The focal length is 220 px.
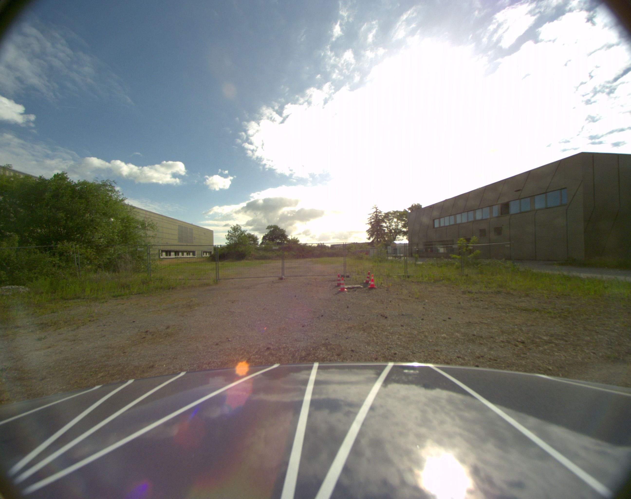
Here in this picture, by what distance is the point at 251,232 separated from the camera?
76.7m

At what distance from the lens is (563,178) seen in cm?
2149

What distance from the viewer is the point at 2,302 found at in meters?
7.75

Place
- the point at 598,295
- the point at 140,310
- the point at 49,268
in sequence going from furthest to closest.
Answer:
the point at 49,268 → the point at 598,295 → the point at 140,310

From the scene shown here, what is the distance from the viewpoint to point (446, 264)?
60.5 ft

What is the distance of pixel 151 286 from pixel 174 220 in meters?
50.3

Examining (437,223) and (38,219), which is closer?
(38,219)

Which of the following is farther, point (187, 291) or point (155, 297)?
point (187, 291)

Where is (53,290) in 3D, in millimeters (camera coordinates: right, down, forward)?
(-11179, 1629, 9415)

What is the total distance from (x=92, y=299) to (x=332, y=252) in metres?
65.7

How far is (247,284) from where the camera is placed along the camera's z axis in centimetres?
1151

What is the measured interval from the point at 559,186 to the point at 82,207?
39.1 meters

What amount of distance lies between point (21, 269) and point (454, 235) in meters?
44.3

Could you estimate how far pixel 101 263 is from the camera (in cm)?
1381

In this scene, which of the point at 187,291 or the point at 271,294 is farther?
the point at 187,291

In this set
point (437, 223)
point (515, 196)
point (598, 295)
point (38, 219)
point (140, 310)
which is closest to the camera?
point (140, 310)

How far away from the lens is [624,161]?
20.5m

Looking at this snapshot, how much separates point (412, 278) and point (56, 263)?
18339mm

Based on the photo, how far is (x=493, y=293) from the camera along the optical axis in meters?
8.23

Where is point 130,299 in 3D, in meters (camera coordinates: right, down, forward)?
(-6.31, 1.61, 7.50)

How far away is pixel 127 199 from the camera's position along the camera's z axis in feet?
59.6

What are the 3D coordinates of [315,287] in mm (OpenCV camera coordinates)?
(-69, 1605, 10100)

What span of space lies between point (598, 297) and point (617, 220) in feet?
76.2
